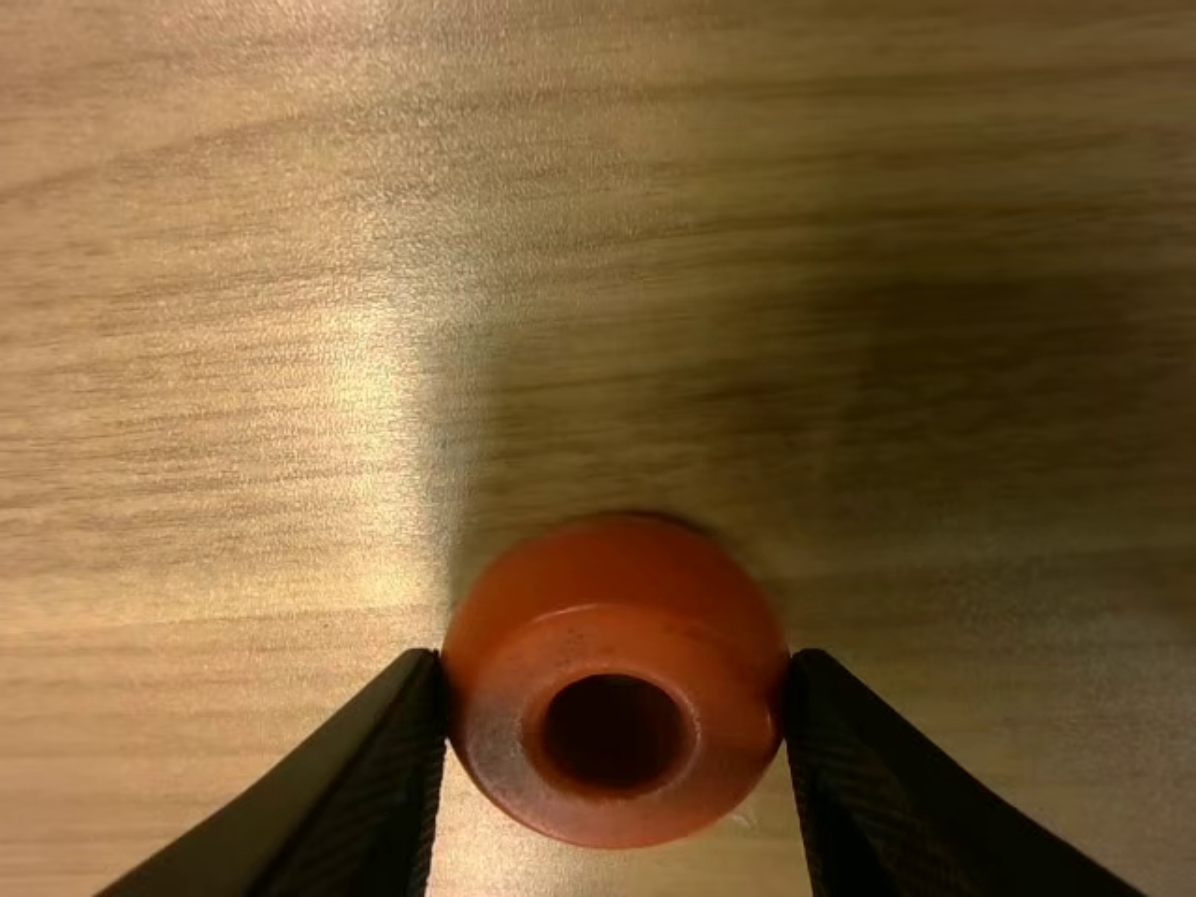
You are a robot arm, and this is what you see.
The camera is 8.5cm above the table.
